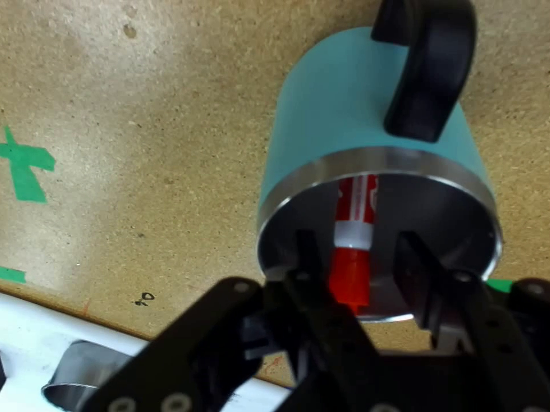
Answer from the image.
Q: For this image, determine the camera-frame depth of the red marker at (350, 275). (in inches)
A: 6.4 inches.
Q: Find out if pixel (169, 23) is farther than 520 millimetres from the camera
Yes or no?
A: No.
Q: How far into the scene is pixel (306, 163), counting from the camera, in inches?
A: 5.4 inches.
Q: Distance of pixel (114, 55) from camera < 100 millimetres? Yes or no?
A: No.
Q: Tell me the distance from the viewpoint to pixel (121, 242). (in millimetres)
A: 350 millimetres.
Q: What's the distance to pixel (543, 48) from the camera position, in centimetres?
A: 20.0 centimetres.
